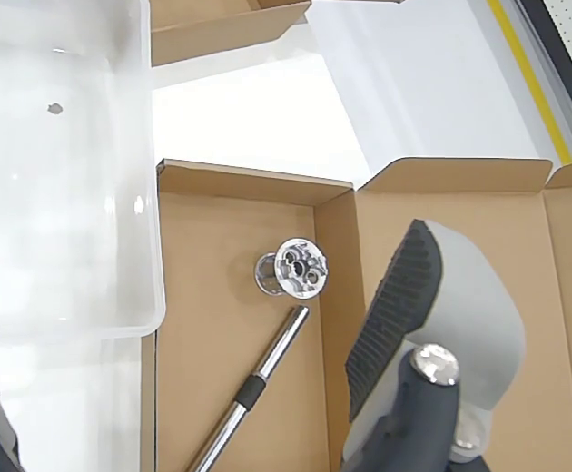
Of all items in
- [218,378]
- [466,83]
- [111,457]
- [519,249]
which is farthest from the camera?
[466,83]

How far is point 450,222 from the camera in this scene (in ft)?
1.571

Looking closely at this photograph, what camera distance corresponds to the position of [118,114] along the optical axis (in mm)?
403

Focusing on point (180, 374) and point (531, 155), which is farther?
point (531, 155)

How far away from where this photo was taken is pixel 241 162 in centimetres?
48.1

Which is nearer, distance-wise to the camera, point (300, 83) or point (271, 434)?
point (271, 434)

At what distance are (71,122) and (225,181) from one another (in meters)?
0.161

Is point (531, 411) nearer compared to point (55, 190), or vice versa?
point (55, 190)

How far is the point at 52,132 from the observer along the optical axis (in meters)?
0.372

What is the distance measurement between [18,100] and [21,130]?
3.0 cm

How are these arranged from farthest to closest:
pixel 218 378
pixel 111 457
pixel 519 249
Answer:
pixel 519 249 > pixel 218 378 > pixel 111 457

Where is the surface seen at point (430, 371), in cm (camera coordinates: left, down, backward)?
(-2.4, 2.4, -8.2)

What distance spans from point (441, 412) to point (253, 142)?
440 millimetres

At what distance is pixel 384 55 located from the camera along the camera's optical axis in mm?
1514

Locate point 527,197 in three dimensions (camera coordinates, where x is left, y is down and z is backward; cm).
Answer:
(-25.1, -3.8, -50.4)

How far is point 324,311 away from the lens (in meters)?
0.483

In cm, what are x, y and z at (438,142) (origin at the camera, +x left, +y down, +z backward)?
(-50.6, -30.6, -157.5)

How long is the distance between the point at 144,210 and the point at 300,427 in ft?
0.903

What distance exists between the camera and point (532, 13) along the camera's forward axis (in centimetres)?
194.7

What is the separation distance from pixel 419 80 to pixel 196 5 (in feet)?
4.147

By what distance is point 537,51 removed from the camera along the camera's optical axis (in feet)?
6.496

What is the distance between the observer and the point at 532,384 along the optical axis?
18.60 inches
